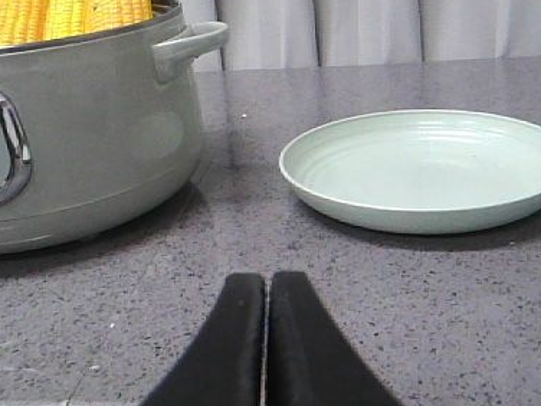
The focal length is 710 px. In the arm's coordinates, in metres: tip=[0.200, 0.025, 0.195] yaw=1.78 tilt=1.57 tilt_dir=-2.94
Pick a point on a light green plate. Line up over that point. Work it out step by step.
Light green plate: at (402, 170)
Spot straight below the gripper: below the image
Gap right in the image ~ 0.090 m
Gap up in the image ~ 0.377 m
Image right, in the arm's axes = (cos(yaw), sin(yaw)) = (cos(1.78), sin(1.78)) = (-0.208, 0.978)
Image up, in the arm's axes = (-sin(yaw), cos(yaw)) = (-0.978, -0.208)
Move = gap right * image right + gap up * image up = 0.090 * (-0.208, 0.978) + 0.377 * (-0.978, -0.208) = (-0.387, 0.010) m
Target = tip + move = (0.200, 0.025) + (-0.387, 0.010) = (-0.187, 0.035) m
Length of the move = sqrt((-0.387)**2 + 0.010**2) = 0.387 m
Lined up before moving (within 0.02 m)? 0.387 >= 0.02, so no
